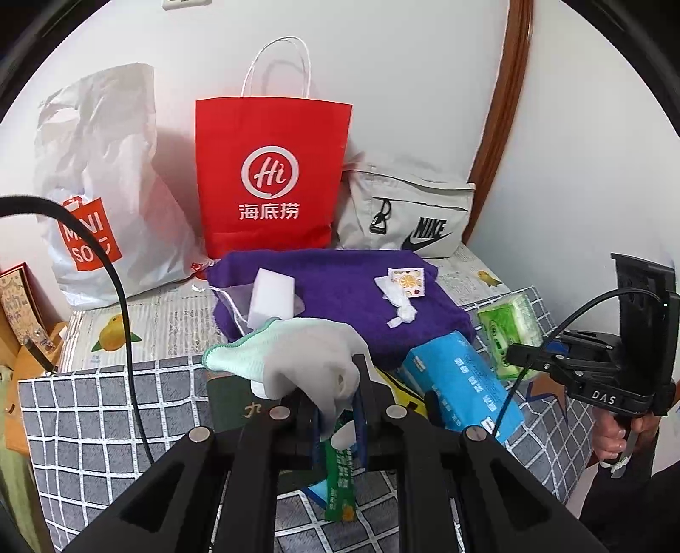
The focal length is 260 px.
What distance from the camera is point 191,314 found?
1.092 feet

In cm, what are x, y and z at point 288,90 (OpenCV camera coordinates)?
(-8.6, -37.9, 36.6)

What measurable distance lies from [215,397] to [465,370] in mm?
262

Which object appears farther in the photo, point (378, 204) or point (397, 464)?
point (378, 204)

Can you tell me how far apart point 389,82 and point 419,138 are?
0.170m

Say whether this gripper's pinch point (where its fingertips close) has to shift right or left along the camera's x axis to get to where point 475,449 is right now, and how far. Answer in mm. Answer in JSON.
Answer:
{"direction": "right", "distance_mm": 40}

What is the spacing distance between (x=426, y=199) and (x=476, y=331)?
0.268 m

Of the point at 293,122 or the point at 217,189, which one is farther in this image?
the point at 217,189

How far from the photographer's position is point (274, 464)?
6.1 cm

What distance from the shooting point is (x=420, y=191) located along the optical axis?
0.466 meters

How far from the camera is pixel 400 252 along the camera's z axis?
476 millimetres

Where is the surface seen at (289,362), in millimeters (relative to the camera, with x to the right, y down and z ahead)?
(-17, 25, 94)

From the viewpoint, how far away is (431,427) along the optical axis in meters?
0.070

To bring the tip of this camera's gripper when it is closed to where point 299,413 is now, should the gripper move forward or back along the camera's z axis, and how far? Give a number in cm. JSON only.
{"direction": "back", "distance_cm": 5.1}

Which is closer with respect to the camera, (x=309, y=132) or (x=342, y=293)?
(x=309, y=132)

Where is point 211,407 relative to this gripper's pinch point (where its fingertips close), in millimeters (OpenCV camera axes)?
(-105, 60, 60)

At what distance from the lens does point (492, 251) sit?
70.9cm

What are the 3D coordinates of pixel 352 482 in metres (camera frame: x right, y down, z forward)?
(0.017, 0.185, 0.212)

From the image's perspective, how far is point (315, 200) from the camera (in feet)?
1.319

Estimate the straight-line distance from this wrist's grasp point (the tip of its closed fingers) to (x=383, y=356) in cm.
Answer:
18.7

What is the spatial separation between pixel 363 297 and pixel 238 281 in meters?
0.193

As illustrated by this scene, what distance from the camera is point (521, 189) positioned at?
0.557 metres

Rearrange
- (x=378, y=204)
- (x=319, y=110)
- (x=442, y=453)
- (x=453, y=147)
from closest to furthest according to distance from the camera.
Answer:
(x=442, y=453), (x=319, y=110), (x=378, y=204), (x=453, y=147)

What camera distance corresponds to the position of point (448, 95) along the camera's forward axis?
0.465 metres

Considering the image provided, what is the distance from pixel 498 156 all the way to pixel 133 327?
3.081 ft

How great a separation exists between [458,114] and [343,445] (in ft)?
2.467

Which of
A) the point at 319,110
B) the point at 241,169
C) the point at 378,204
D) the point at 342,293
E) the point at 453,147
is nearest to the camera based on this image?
the point at 319,110
